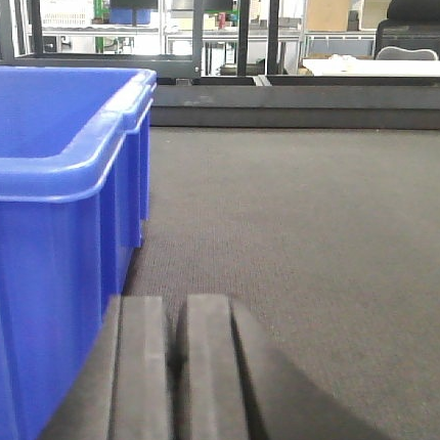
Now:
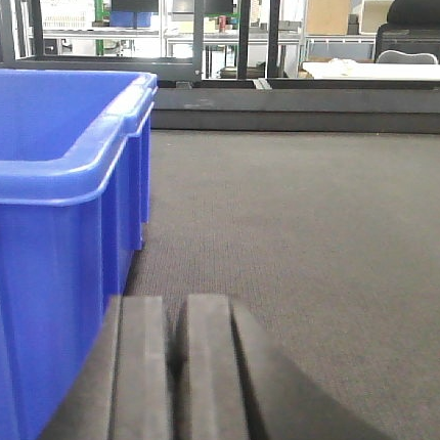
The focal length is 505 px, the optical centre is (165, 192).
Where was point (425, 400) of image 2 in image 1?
[424, 396]
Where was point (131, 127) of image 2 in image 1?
[129, 124]
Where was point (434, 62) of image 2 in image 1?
[434, 58]
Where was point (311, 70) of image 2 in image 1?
[311, 66]
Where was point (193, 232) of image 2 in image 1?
[193, 229]
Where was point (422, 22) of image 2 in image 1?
[422, 17]
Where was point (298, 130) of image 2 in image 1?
[298, 127]
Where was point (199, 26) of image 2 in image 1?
[198, 23]
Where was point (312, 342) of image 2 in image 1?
[312, 338]
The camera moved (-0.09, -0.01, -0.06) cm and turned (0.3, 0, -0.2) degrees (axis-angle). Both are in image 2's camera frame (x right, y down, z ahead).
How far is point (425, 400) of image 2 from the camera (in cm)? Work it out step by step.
In image 1: (424, 396)
Lens distortion: small
Corrected for the turn = (424, 396) rotated by (-0.3, 0, 0.2) degrees = (424, 400)
Parallax in x = 424 - 425 = -1 px, too small to triangulate
Depth ≈ 31.9 cm
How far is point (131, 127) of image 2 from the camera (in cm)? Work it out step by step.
In image 1: (129, 124)
Lens distortion: small
Corrected for the turn = (129, 124) rotated by (-0.3, 0, 0.2) degrees = (129, 127)
Parallax in x = 129 - 131 = -2 px, too small to triangulate
Depth ≈ 32.7 cm
